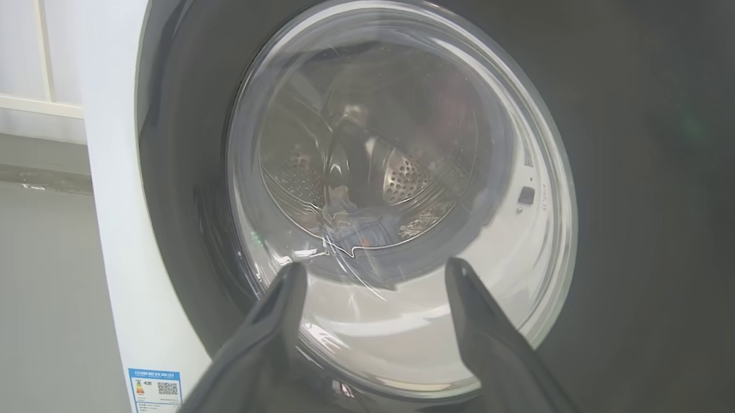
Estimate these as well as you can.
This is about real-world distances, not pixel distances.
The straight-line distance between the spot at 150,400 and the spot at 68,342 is 22.4 cm.
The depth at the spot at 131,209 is 40.3 cm.
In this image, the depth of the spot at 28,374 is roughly 55.1 cm.
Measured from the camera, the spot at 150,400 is 53.4 cm away.
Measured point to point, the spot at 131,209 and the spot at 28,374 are 41.4 cm apart.
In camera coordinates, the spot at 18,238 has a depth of 83.9 cm.
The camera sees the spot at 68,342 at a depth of 62.2 cm.
